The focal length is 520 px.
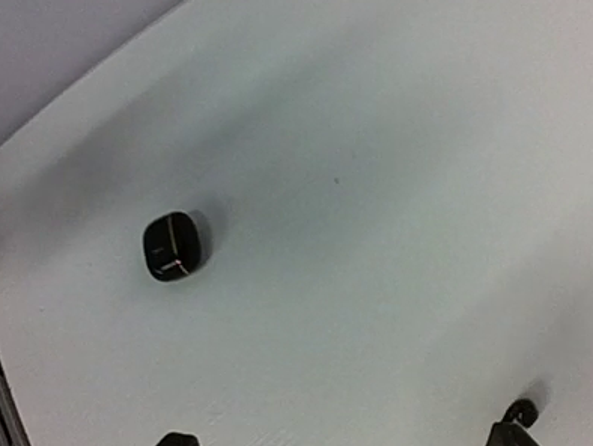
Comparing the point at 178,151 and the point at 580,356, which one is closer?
the point at 580,356

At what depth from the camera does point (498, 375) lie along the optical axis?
29.4 cm

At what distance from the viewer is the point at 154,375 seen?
1.184ft

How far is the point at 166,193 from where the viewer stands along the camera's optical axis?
438 millimetres

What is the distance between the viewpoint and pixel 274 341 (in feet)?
1.143

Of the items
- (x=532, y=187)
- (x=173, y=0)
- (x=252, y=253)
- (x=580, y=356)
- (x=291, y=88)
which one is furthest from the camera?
(x=173, y=0)

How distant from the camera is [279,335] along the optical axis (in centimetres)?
35.0

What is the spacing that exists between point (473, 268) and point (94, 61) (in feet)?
1.616

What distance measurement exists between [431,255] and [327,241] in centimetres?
7.5

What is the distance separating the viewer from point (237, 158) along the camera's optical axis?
1.422ft

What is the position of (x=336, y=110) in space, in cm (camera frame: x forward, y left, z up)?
(42.8, -3.3, 9.4)

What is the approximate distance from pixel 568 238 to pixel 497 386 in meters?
0.113

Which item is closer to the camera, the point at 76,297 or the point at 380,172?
the point at 380,172

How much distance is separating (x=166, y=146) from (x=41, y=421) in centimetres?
26.5

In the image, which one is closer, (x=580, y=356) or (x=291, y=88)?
(x=580, y=356)

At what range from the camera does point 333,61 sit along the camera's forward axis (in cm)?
45.8

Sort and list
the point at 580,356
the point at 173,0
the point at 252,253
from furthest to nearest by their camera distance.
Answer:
the point at 173,0 → the point at 252,253 → the point at 580,356

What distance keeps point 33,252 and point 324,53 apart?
1.098 feet

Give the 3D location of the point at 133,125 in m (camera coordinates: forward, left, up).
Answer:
(0.493, 0.163, 0.095)

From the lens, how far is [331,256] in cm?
36.6

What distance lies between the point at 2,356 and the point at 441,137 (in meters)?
0.424

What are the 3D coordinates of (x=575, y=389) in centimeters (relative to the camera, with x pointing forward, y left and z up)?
(27.4, -16.9, -10.5)

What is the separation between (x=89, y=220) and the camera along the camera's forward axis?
0.450 metres
